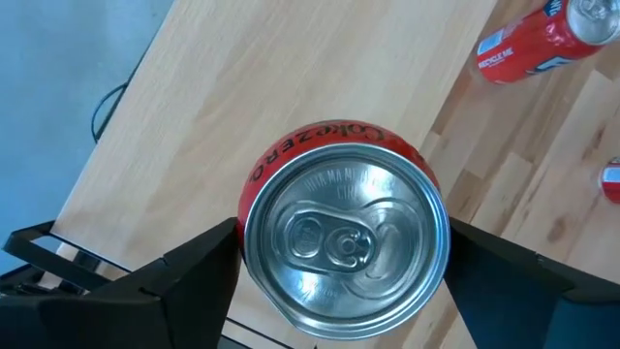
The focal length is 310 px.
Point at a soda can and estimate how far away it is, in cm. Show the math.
Pixel: (345, 223)
Edges: (245, 261), (439, 198)
Size in the image = sqrt((439 - 245)^2 + (261 - 198)^2) = 204 px
Actual size: about 5.4 cm
Depth = focal length * actual size / size in the image = 310 * 5.4 / 204 = 8.2 cm
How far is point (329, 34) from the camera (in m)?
0.22
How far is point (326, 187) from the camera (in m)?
0.08
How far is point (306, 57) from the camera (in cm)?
21.9
